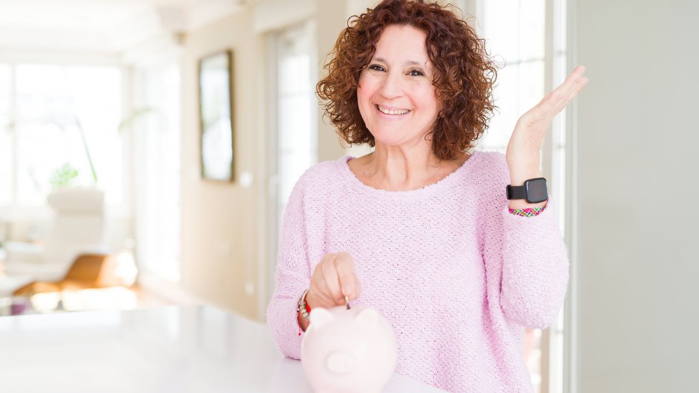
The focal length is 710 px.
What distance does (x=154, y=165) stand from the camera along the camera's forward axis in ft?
24.4

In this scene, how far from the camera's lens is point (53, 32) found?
7.33 m

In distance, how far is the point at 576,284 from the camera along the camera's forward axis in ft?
7.50

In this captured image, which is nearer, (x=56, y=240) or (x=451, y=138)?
(x=451, y=138)

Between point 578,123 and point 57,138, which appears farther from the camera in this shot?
point 57,138

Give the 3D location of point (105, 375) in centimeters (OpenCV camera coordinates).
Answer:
(-41, 30, 119)

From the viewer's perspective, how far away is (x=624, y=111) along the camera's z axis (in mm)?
2104

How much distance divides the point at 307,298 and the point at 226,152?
178 inches

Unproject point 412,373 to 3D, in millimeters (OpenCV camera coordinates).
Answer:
(125, 353, 1407)

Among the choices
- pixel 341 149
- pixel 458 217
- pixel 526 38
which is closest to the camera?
pixel 458 217

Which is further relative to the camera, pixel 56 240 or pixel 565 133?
pixel 56 240

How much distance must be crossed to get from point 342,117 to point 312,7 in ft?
9.19

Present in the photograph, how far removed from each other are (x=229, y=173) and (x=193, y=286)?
1.34 m

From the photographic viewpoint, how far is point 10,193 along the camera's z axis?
23.9 ft

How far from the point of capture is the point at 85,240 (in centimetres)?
602

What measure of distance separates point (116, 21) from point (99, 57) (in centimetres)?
79

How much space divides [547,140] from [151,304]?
4969mm

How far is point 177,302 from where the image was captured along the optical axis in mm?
6547

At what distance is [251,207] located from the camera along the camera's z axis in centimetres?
526

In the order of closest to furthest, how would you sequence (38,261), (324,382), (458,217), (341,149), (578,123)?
(324,382), (458,217), (578,123), (341,149), (38,261)

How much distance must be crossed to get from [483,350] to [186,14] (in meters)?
5.41

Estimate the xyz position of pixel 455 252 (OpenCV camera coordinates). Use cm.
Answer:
(21, 11, 142)

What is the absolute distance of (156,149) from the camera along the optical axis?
7.38 metres
